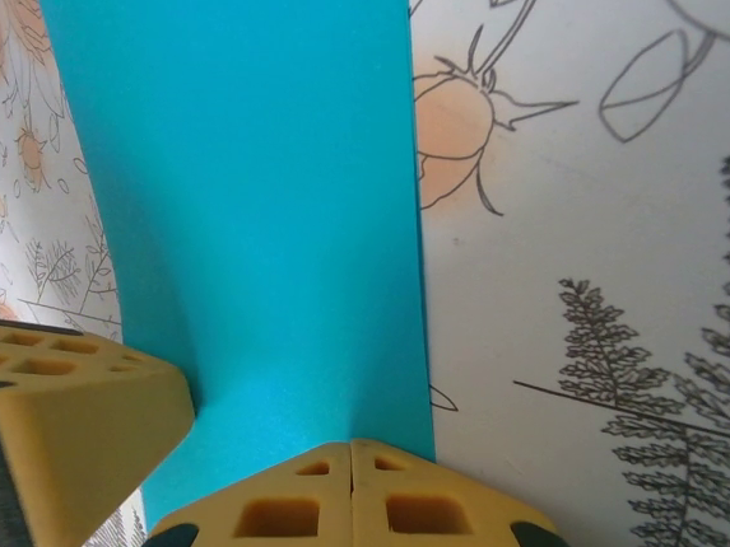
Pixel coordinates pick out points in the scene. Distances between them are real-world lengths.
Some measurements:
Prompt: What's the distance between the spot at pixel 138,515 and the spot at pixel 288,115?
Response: approx. 0.177 metres

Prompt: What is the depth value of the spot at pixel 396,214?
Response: approx. 0.072 metres

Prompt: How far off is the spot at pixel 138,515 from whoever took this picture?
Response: approx. 0.187 metres

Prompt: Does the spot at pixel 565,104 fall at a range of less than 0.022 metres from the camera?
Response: no

